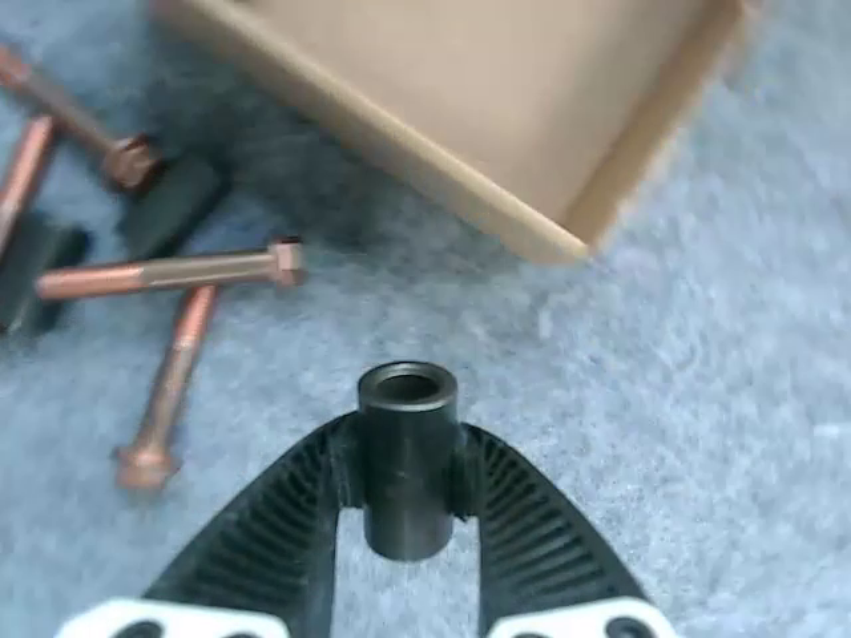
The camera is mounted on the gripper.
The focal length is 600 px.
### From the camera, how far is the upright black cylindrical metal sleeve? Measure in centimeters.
11.1 centimeters

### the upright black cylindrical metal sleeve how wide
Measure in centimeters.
1.7 centimeters

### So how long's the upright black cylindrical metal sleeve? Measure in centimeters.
4.0 centimeters

